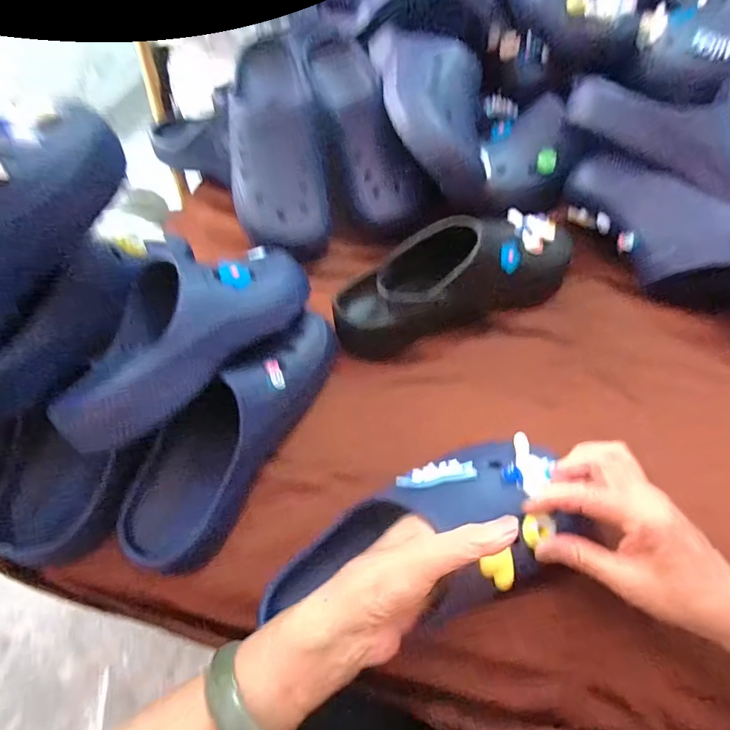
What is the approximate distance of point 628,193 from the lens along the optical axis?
48.2 centimetres

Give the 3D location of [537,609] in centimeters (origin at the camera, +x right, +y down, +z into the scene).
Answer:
(12.9, 18.4, 33.0)

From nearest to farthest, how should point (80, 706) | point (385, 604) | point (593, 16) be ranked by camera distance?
point (385, 604) < point (593, 16) < point (80, 706)

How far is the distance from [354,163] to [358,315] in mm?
204

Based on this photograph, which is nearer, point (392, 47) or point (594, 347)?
point (594, 347)

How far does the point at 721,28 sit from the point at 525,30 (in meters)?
0.23

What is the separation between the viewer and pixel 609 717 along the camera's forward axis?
30.1 centimetres

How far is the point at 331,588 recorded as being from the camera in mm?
253

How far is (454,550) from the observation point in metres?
0.25

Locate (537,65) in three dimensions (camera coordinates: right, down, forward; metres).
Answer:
(0.234, -0.407, 0.596)

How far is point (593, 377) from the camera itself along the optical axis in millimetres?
450

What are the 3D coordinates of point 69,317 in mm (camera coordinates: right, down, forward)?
(-223, -36, 332)

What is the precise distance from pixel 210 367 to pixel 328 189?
30.3 cm

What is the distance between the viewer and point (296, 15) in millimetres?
786

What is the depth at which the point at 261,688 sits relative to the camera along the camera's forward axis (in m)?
0.23

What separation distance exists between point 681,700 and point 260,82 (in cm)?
73.7

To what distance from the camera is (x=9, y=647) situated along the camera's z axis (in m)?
0.84

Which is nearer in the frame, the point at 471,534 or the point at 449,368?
the point at 471,534

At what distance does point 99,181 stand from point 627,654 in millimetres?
507

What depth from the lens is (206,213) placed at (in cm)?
59.7

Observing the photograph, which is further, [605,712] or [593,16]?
[593,16]

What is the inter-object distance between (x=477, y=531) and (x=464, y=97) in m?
0.48

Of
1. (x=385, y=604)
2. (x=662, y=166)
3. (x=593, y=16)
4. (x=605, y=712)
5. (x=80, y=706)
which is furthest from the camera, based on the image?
(x=80, y=706)
